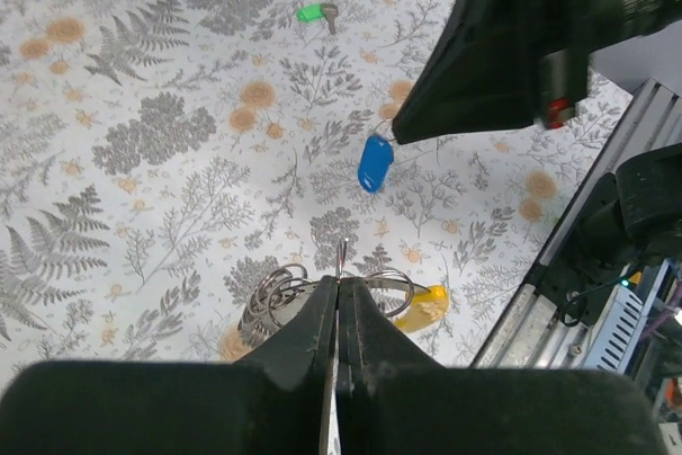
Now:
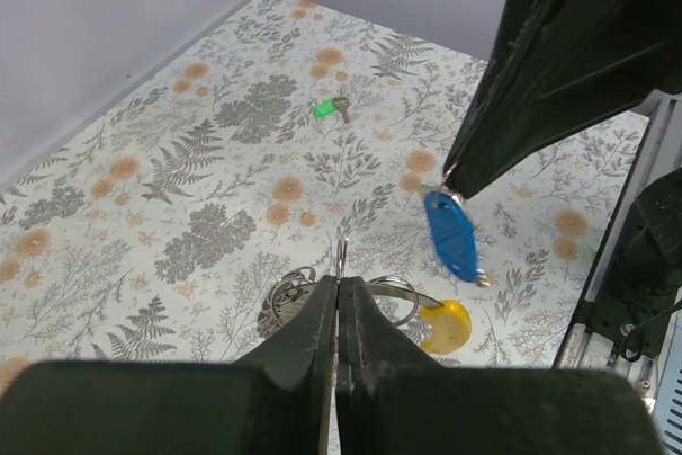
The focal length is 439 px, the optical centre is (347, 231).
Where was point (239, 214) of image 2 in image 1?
[198, 111]
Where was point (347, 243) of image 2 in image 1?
[313, 165]
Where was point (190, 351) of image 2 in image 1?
[125, 252]
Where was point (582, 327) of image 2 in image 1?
[532, 288]
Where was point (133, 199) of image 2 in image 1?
[73, 70]
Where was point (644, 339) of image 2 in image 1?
[585, 307]
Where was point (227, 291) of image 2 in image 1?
[175, 193]
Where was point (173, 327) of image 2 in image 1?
[108, 222]
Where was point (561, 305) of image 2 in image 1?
[516, 264]
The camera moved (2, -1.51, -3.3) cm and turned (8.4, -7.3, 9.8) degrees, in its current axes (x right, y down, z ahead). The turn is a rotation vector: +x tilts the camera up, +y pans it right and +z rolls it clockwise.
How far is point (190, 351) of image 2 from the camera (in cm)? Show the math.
In image 1: (125, 252)
Lens distortion: small
Corrected for the turn = (125, 252) rotated by (-8.4, 7.3, -9.8) degrees = (199, 346)
Disparity in x = 199 - 190 = 9 px, too small to triangulate
Depth: about 46.3 cm
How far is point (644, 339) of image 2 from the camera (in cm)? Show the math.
In image 1: (585, 307)
Lens distortion: small
Corrected for the turn = (585, 307) rotated by (-8.4, 7.3, -9.8) degrees = (689, 332)
Disparity in x = 689 - 644 = 45 px
Pixels from centre = 689 - 347 = 342 px
Depth = (focal length * move right - pixels from centre * move ahead) / disparity = (439 * 2 - 342 * (-3.3)) / 45 = (878 - (-1128.6)) / 45 = 2006.6 / 45 = 44.6 cm
